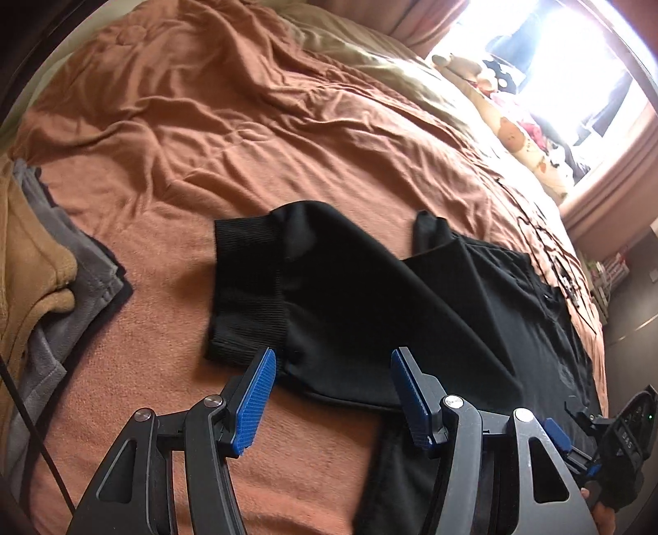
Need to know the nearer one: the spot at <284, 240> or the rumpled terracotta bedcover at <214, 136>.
the spot at <284, 240>
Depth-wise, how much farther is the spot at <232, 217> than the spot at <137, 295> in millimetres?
approximately 59mm
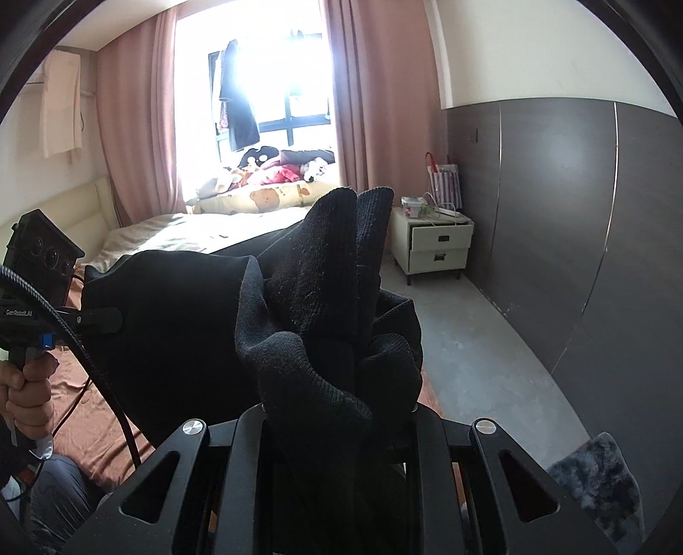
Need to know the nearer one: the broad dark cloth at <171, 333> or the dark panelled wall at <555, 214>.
the broad dark cloth
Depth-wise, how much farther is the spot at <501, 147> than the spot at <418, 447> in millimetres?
approximately 749mm
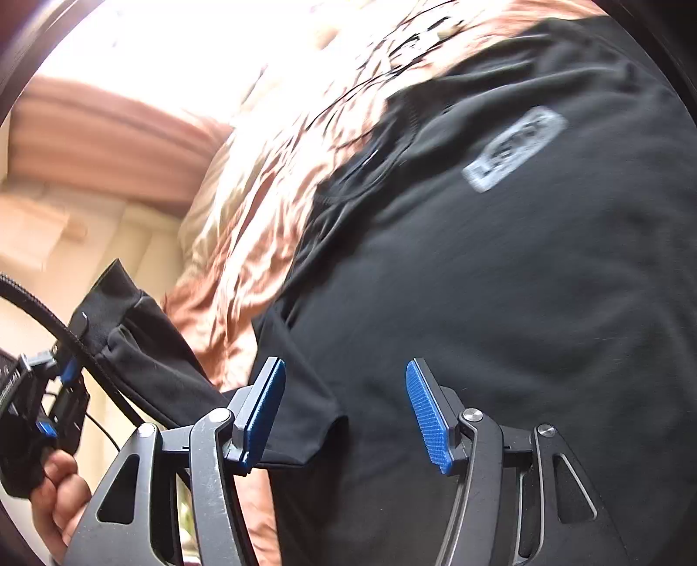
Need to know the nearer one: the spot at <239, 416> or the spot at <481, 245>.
the spot at <239, 416>
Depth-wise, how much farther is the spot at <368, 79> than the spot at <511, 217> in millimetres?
approximately 185mm
